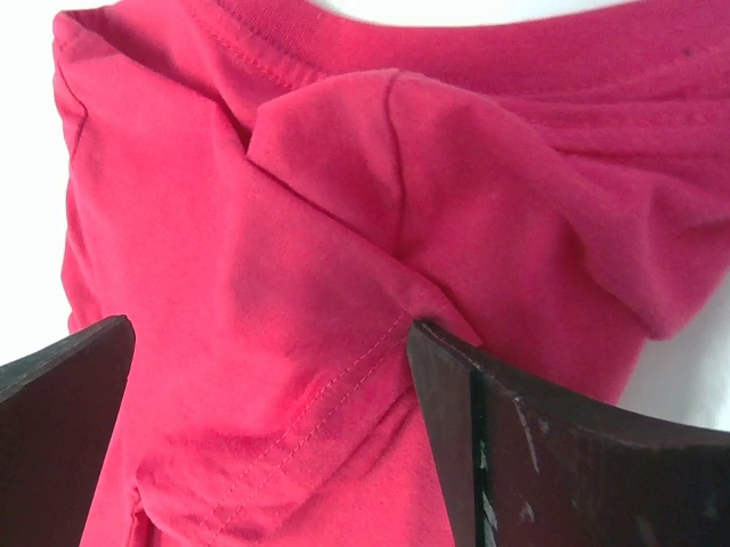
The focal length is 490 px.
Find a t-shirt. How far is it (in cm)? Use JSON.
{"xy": [349, 177], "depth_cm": 14.6}
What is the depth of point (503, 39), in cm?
13.2
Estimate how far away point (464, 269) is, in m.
0.134
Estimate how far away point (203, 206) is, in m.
0.182
